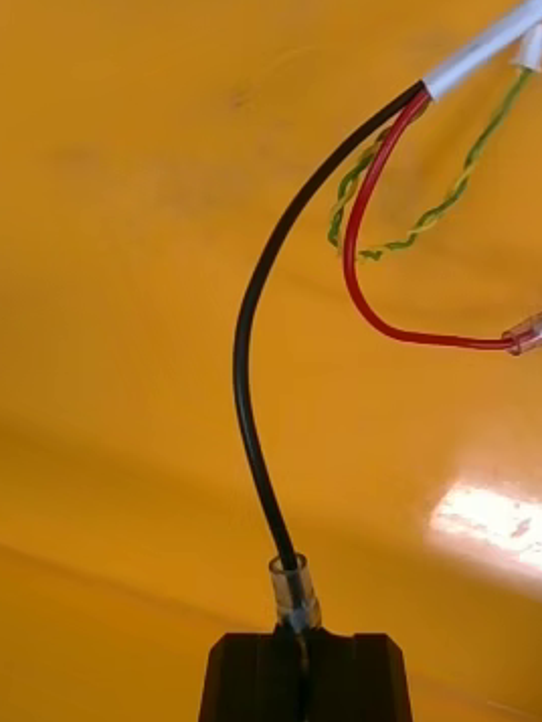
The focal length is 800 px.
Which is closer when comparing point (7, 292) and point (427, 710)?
point (7, 292)

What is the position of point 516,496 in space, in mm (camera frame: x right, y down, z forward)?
(59, 32, 194)

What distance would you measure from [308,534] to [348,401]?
4.0cm

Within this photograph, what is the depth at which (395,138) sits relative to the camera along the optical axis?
0.148m

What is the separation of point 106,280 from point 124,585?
8.7 centimetres

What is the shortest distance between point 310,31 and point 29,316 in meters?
0.088

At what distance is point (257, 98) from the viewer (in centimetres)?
15.2

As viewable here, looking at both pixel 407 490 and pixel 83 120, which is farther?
pixel 407 490

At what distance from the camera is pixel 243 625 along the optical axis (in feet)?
0.724

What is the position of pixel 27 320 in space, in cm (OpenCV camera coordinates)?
(-5.4, -0.9, 18.1)

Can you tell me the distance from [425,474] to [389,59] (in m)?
0.097

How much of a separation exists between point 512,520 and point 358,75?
0.114m

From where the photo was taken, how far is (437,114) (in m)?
0.150

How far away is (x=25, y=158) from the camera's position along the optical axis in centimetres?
16.2

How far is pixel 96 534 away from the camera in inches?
8.27

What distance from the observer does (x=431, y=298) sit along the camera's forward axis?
0.557ft

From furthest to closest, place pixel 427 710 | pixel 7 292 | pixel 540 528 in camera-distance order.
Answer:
1. pixel 427 710
2. pixel 540 528
3. pixel 7 292

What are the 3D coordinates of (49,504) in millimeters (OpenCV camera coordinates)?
(-55, 35, 207)

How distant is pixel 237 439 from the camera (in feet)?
0.631

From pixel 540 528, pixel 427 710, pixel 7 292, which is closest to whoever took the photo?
pixel 7 292

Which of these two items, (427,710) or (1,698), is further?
(427,710)

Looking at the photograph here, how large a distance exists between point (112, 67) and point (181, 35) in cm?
1.5

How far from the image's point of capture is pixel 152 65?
150 mm
